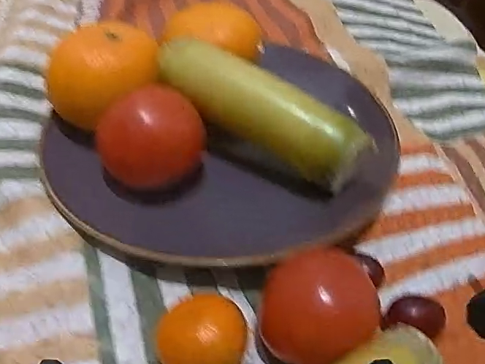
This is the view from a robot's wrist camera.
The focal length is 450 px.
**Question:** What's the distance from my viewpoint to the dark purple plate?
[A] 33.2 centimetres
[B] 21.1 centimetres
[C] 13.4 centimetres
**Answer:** B

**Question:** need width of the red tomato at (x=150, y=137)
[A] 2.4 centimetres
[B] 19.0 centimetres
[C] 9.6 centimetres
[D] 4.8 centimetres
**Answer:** D

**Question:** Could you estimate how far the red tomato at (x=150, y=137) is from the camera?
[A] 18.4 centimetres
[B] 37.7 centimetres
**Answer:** A

